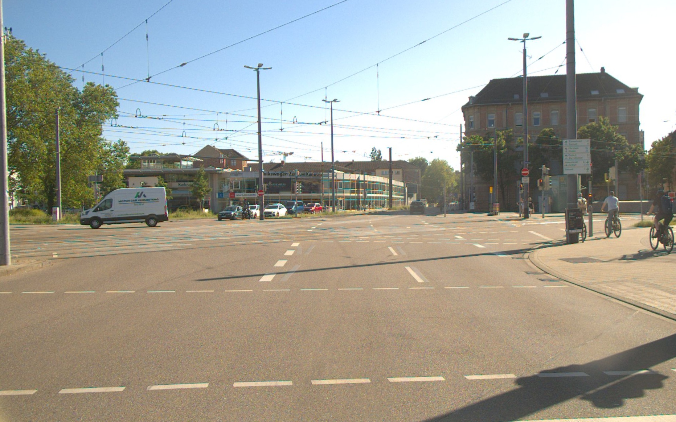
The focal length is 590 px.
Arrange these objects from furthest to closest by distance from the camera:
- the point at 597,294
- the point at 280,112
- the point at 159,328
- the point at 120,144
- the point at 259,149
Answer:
the point at 120,144
the point at 259,149
the point at 280,112
the point at 597,294
the point at 159,328

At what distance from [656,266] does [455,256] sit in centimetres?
573

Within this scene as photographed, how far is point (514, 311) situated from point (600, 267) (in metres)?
6.77

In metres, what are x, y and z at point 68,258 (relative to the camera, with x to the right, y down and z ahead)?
(-7.75, 1.30, 16.94)

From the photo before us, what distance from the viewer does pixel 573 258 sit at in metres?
16.4

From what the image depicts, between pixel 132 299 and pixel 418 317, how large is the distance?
4741mm

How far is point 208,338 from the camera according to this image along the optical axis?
682 centimetres

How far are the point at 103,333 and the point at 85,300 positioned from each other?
2861 millimetres

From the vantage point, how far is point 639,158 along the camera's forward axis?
76.3 meters

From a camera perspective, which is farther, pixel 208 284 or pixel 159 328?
pixel 208 284

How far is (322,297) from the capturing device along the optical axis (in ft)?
32.4

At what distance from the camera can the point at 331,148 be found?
76.5 m

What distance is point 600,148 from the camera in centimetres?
7530

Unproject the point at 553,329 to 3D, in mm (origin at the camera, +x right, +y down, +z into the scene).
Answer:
(2749, 1439, 7435)

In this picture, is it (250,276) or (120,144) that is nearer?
(250,276)

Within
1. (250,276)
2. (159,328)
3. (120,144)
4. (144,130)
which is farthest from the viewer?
(120,144)

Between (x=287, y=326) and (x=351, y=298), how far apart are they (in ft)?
8.00

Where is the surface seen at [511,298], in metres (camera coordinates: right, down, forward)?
(2.93, 1.42, 9.88)

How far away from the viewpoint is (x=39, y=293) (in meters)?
10.5

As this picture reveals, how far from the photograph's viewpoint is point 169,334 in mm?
7089

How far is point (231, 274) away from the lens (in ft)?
44.0

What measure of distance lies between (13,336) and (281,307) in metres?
3.56

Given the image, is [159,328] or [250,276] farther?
[250,276]
